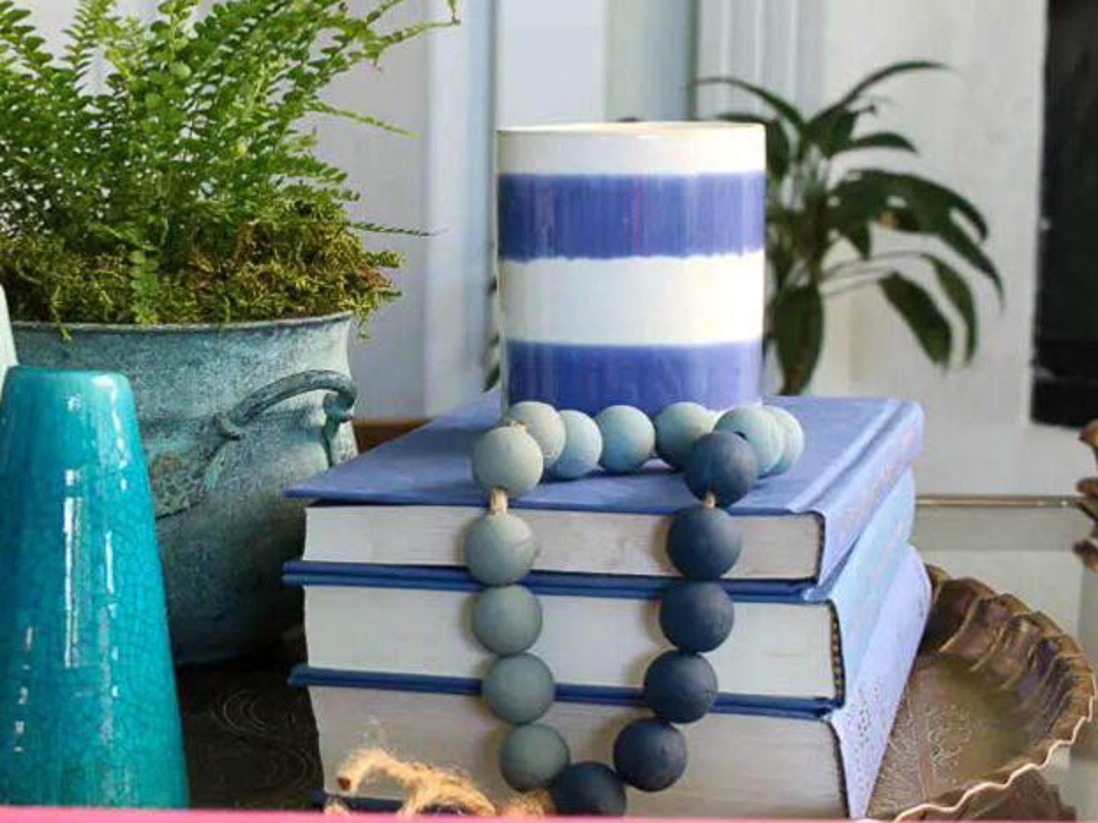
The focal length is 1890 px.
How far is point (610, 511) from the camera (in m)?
0.551
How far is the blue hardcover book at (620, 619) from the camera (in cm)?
54.9
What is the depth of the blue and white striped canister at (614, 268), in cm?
61.8
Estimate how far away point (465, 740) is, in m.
0.553
